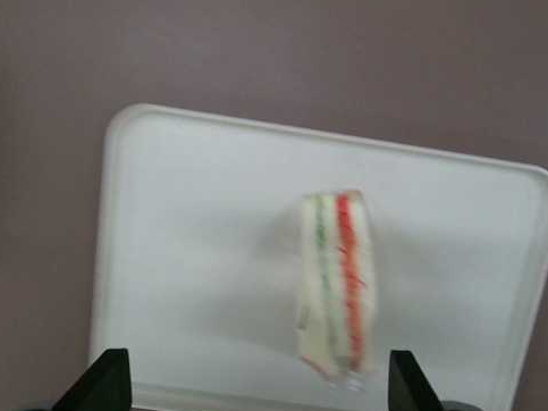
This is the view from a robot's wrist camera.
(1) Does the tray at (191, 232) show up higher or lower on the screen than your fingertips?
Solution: higher
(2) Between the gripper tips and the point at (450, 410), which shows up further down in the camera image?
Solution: the point at (450, 410)
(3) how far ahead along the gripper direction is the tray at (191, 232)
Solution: ~21 centimetres
